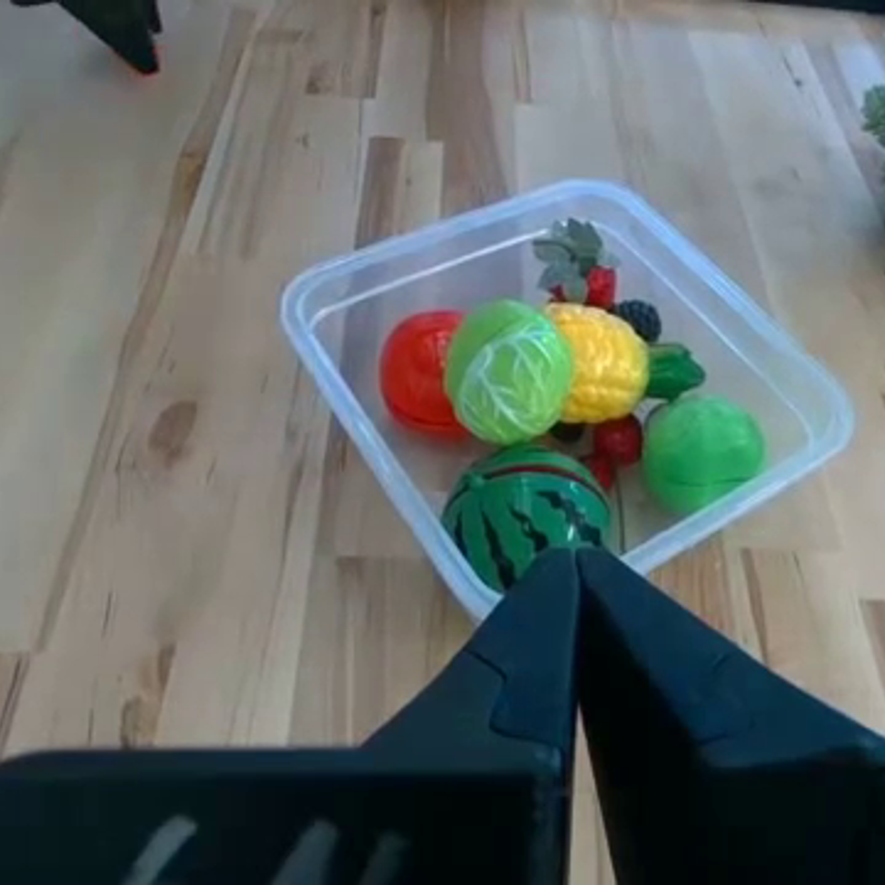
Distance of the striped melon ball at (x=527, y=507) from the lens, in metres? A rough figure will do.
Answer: 0.27 m
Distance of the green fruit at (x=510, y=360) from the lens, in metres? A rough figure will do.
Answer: 0.28 m
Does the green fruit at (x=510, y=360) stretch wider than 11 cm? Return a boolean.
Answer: False
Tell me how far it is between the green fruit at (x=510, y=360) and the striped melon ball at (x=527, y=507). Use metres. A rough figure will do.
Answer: 0.05 m
